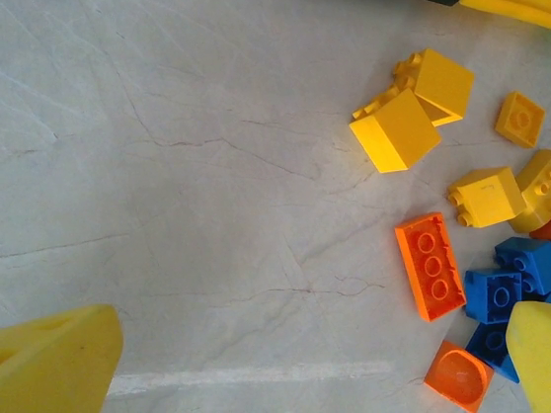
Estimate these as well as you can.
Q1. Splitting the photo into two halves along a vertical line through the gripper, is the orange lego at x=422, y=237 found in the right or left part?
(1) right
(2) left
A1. (1) right

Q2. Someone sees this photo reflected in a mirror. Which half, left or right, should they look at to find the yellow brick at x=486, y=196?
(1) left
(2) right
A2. (1) left

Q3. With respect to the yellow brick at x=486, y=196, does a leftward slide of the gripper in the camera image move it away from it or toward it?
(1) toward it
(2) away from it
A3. (2) away from it

